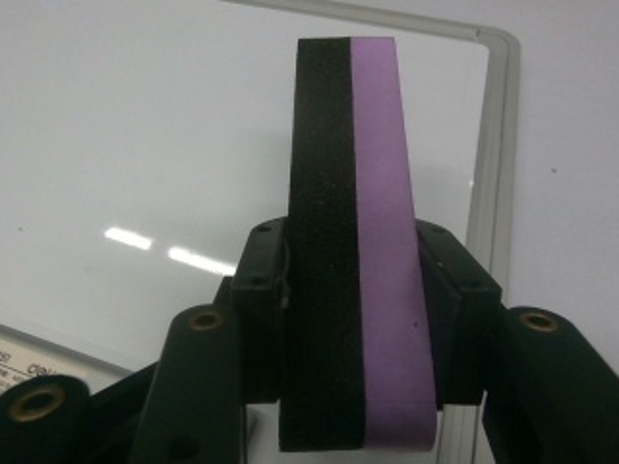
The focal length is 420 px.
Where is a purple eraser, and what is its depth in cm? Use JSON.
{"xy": [397, 364], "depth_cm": 8.1}
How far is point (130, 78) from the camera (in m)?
0.235
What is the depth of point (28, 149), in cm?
20.7
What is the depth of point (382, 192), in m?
0.101
